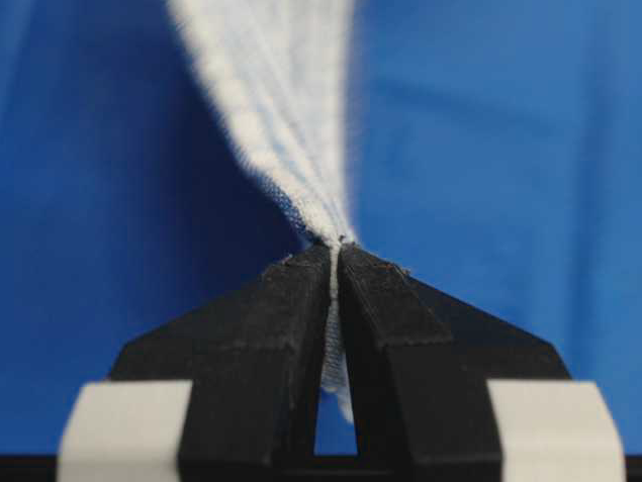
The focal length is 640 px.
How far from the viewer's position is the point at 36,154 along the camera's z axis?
0.971 feet

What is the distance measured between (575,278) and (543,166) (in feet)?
0.187

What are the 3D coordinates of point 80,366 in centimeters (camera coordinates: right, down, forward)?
(-10.5, 5.5, 27.9)

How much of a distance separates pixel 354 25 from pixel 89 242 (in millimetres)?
166

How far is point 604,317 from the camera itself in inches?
12.16

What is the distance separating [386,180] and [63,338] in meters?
0.164

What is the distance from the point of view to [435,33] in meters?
0.324

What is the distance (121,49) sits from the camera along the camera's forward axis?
308 mm

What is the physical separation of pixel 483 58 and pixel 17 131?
0.229 meters

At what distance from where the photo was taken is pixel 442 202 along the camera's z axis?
0.309 m

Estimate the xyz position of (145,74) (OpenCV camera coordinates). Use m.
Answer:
(-0.084, -0.080, 0.307)

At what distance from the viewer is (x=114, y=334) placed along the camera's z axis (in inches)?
11.14

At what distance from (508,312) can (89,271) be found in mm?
194

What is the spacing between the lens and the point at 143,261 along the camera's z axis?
0.949ft

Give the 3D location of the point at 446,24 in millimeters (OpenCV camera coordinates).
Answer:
(63, -110, 326)

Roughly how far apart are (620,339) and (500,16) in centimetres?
17.1

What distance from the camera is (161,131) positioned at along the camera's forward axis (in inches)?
11.89

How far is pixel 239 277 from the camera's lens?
291 millimetres
